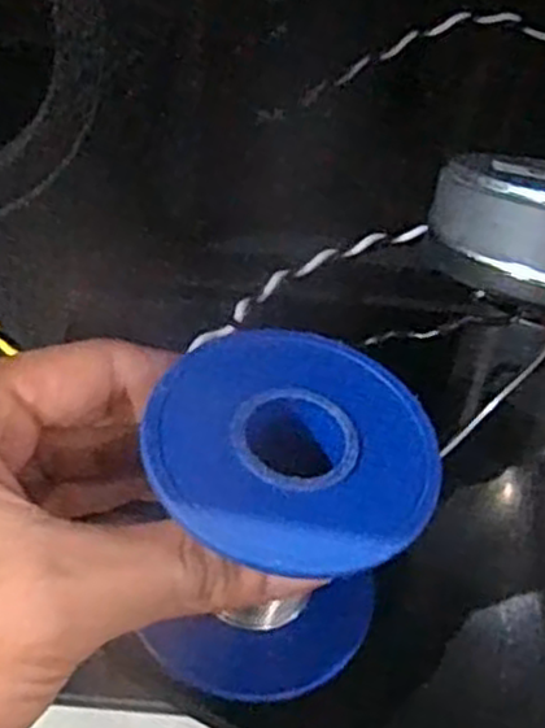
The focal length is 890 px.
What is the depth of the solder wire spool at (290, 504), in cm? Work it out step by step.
Endpoints: (283, 331), (283, 702)
Real span ≈ 8.9 cm
Span in the image = 702 - 331 = 371 px
Depth = focal length * real span / span in the image = 890 * 8.9 / 371 = 21.4 cm
